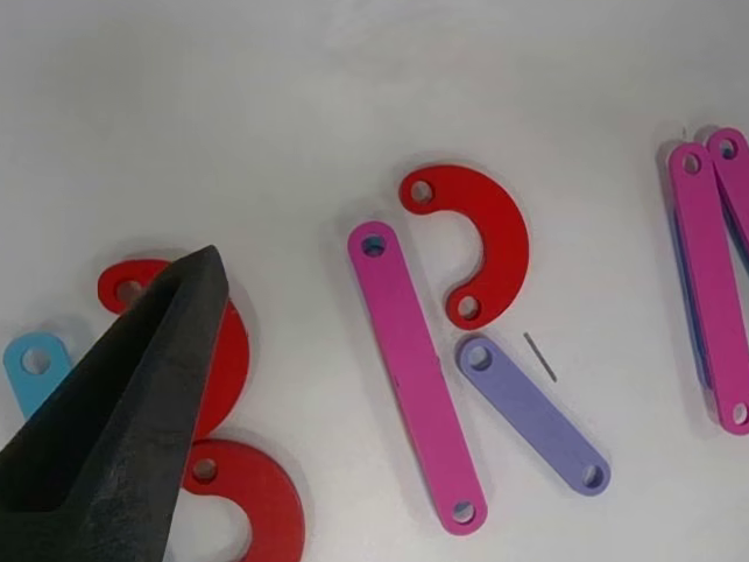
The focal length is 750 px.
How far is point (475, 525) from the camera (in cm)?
30.5
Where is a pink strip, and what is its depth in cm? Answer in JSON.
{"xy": [416, 373], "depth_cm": 29.9}
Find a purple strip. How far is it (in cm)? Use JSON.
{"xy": [532, 413], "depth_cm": 31.5}
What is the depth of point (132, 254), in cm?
28.2
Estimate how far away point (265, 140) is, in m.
0.294
